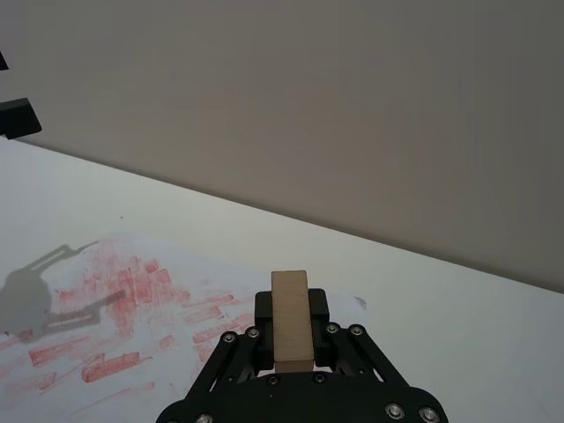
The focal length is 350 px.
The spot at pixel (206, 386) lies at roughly 117 mm from the camera.
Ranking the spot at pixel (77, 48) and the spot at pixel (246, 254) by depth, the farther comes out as the spot at pixel (77, 48).
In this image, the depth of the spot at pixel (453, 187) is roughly 373 mm.
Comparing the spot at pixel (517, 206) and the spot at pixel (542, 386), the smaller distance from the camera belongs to the spot at pixel (542, 386).
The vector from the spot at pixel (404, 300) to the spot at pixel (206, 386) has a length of 263 mm.
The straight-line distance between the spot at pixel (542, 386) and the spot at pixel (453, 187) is 195 mm.
